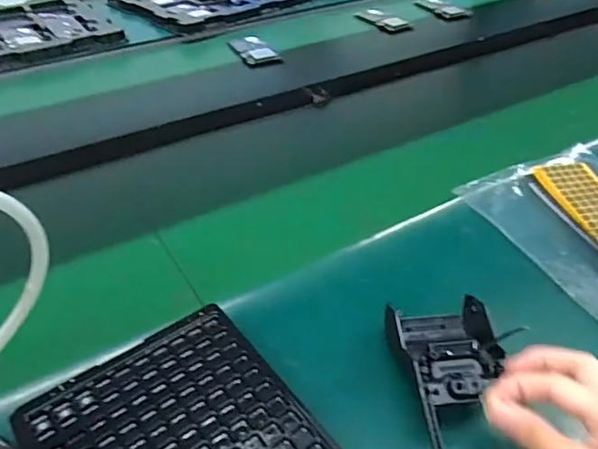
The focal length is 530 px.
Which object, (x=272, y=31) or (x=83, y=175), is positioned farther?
(x=272, y=31)

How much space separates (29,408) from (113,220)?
0.412 metres

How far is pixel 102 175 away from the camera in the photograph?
70.5 centimetres

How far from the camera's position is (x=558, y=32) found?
3.512 ft

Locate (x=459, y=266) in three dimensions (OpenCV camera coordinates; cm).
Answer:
(15.3, 4.0, 52.1)

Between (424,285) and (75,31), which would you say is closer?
(424,285)

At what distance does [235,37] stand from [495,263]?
677mm

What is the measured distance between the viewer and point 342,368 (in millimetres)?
431

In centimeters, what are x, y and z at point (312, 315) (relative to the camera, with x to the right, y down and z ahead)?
(1.1, 7.8, 46.3)

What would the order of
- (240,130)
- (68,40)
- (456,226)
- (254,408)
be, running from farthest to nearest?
(68,40)
(240,130)
(456,226)
(254,408)

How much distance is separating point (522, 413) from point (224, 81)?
0.696m

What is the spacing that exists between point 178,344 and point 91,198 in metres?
0.379

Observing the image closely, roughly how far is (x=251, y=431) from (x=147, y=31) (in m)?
0.845

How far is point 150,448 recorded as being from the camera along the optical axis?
1.121ft

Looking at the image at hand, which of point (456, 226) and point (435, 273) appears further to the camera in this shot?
point (456, 226)

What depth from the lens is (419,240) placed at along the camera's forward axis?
53.4 cm

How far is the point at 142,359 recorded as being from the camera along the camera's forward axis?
389 mm

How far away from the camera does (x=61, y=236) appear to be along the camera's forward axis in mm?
689

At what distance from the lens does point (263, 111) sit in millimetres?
788

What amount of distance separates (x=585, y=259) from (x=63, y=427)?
1.572 ft

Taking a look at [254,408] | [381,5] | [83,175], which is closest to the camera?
[254,408]

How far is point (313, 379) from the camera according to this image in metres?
0.425

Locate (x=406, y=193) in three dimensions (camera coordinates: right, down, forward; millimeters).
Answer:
(153, -45, 764)
